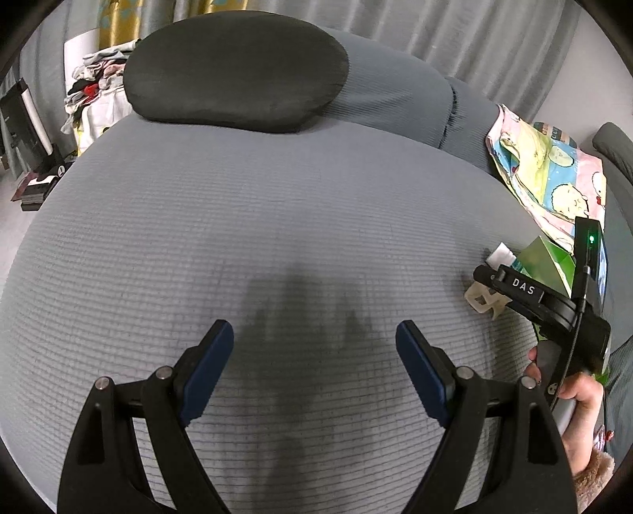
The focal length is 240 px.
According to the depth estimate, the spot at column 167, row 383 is 6.3 cm from the camera.
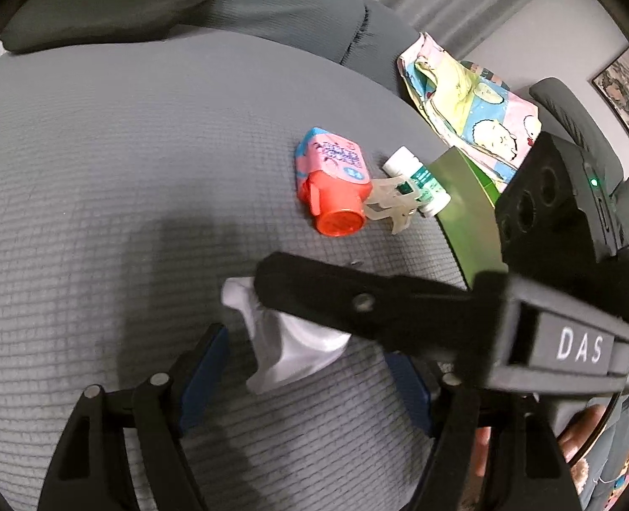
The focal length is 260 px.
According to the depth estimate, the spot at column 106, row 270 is 10.0 cm from the camera.
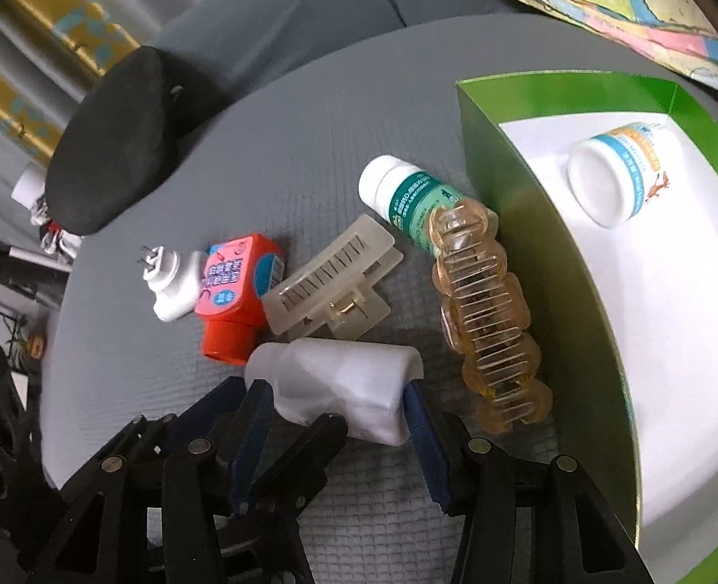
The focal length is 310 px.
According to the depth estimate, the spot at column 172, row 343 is 20.7 cm from the camera.
